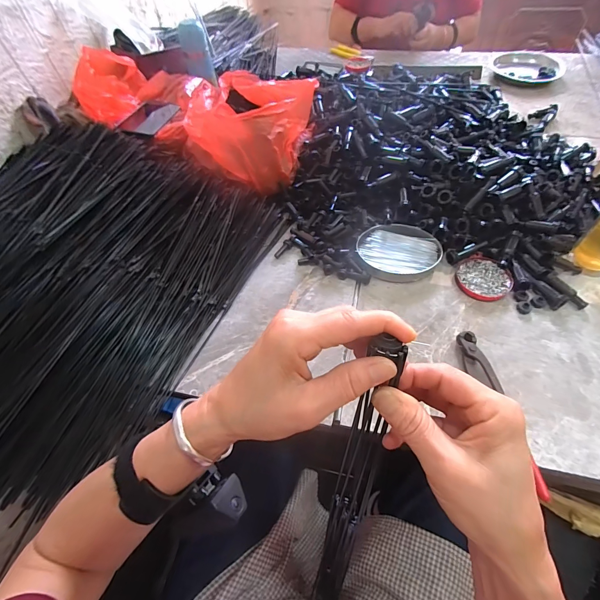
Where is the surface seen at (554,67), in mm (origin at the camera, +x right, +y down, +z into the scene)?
(691, -630, 859)

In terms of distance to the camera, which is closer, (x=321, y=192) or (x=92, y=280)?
(x=92, y=280)

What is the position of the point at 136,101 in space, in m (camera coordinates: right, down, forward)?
(-0.361, -0.439, 0.710)

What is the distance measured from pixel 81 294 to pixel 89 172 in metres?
0.218

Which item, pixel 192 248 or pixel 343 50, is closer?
pixel 192 248

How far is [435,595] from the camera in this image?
1.314 feet

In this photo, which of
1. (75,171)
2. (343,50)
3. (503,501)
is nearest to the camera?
(503,501)

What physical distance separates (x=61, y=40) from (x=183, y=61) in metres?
0.252

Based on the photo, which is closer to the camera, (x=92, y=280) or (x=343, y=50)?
(x=92, y=280)

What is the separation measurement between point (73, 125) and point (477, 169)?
751 millimetres

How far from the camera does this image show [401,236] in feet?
1.847

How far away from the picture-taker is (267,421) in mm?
190

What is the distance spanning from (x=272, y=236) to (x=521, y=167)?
45.3 cm

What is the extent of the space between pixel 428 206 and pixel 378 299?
18.4 centimetres

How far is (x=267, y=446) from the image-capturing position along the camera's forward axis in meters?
0.516

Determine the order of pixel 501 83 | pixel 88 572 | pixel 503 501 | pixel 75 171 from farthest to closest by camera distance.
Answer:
pixel 501 83
pixel 75 171
pixel 88 572
pixel 503 501

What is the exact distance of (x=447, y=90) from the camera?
0.689m

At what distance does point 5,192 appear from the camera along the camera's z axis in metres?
0.510

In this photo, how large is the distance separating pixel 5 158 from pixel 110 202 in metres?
0.274

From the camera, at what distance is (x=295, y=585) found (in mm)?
474

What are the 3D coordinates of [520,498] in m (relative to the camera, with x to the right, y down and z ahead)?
(0.122, 0.110, 0.173)

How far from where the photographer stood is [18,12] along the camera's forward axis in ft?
1.901

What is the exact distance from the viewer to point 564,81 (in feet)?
2.806
